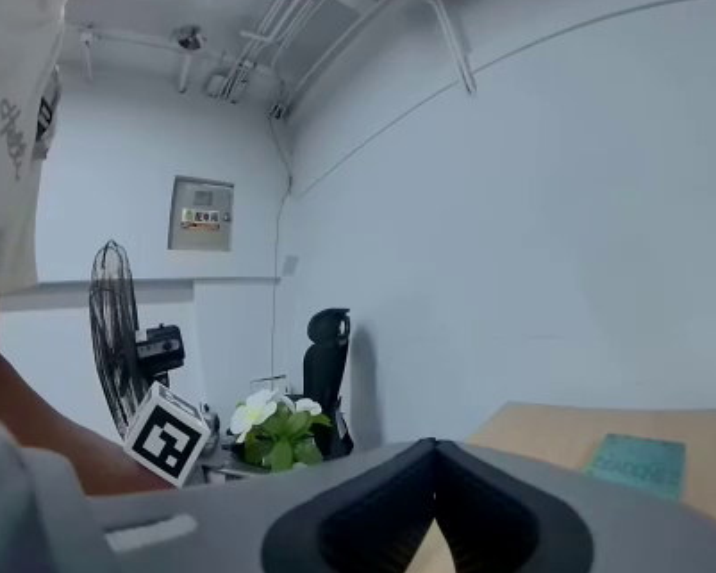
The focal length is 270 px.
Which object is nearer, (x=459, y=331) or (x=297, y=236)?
(x=459, y=331)

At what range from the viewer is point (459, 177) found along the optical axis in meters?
0.986

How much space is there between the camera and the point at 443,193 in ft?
3.441

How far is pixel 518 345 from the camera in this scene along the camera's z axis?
77.1 centimetres

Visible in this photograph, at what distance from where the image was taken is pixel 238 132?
6.957 feet

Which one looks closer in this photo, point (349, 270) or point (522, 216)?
point (522, 216)

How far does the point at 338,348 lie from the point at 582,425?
3.504 feet

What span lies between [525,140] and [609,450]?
960 millimetres

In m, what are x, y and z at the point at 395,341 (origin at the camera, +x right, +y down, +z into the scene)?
(0.172, 0.262, 1.264)

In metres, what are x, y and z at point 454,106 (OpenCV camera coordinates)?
(0.364, -0.787, 1.010)

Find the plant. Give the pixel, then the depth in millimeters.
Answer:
(277,431), 274 millimeters

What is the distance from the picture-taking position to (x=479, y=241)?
910 mm

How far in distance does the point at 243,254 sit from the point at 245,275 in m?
0.161

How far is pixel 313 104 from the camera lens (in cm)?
206.9

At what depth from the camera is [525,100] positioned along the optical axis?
0.755 m

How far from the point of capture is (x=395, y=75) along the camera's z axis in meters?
1.316

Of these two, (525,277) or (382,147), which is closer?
(525,277)

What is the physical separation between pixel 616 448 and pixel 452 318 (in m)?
0.736
